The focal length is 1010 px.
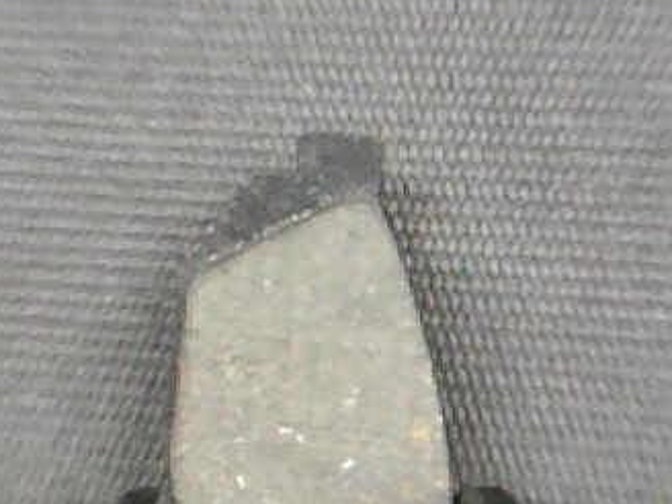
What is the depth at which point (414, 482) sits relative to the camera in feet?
0.330

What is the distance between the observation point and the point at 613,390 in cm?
13.6

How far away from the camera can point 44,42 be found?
0.487ft

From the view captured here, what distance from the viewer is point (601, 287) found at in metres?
0.140

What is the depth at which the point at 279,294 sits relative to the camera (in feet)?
0.384

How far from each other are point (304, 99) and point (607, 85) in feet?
0.137

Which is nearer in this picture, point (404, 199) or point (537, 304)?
point (537, 304)

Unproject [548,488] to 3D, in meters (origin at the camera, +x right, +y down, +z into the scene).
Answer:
(0.024, 0.027, 0.116)

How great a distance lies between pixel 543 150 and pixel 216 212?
4.7cm

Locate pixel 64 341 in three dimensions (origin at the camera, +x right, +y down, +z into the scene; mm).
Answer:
(-39, 13, 145)

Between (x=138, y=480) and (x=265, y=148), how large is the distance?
0.051m

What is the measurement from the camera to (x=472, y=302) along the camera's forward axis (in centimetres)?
12.1

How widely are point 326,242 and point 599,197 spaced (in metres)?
0.044

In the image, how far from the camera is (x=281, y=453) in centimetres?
11.6

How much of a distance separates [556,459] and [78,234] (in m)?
0.074

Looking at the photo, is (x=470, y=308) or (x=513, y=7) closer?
(x=470, y=308)

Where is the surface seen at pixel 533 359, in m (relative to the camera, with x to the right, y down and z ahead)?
(0.024, 0.013, 0.122)

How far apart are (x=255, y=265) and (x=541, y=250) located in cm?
3.8

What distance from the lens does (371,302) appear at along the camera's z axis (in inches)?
4.63

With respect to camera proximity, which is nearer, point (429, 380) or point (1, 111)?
point (429, 380)

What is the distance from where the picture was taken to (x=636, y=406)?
0.132 meters
